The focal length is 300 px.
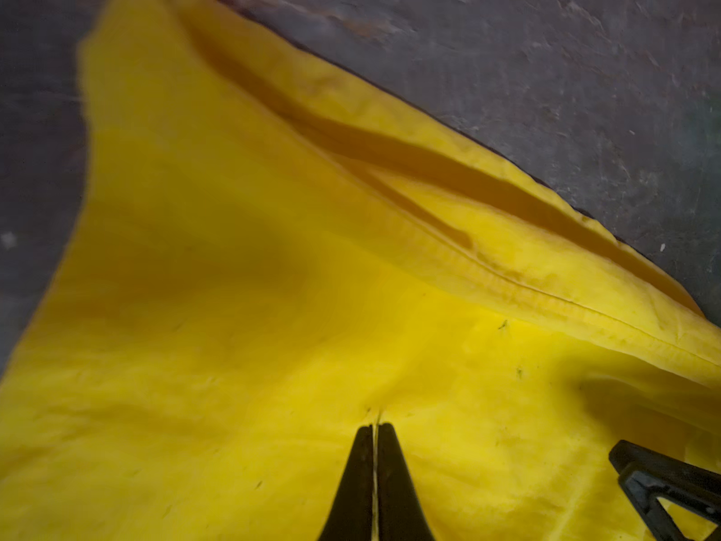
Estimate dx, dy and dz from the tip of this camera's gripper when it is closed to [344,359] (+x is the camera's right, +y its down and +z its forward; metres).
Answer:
(-0.012, -0.009, 0.057)

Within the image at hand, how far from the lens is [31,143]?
0.402 feet

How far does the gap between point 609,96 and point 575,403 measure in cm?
21.2

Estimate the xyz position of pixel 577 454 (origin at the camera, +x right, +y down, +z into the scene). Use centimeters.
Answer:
(14.8, 11.7, 19.9)

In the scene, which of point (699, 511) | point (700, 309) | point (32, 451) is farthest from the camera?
point (700, 309)

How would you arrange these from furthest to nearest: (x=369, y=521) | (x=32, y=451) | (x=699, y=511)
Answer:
(x=699, y=511) > (x=32, y=451) > (x=369, y=521)

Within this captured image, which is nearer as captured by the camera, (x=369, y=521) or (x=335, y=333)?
(x=369, y=521)

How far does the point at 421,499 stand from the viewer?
0.546 feet

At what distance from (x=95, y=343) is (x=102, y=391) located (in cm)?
1.7

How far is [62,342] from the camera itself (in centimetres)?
11.9

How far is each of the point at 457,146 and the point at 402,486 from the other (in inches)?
6.53

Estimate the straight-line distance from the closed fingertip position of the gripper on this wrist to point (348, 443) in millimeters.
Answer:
71

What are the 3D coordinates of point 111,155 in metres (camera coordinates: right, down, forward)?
(-0.100, -0.044, 0.128)

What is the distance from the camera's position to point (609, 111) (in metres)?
0.22

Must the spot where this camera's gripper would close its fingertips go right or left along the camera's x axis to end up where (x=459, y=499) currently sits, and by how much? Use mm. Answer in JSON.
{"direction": "right", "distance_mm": 54}

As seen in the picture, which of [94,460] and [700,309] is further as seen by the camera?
[700,309]

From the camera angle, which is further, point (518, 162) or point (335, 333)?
point (518, 162)

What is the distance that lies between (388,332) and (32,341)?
14.0cm

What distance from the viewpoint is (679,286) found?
0.855 feet

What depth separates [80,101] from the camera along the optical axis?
4.95 inches

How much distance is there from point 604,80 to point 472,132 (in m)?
0.13

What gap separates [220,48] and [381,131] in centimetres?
8.0

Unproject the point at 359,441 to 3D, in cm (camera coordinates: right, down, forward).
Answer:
(0.0, 4.4, 8.4)

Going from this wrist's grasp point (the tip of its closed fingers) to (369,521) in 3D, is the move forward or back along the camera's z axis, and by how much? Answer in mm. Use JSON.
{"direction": "back", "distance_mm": 32}

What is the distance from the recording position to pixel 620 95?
22.1 centimetres

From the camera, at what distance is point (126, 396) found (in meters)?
0.12

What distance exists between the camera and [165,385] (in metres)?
0.13
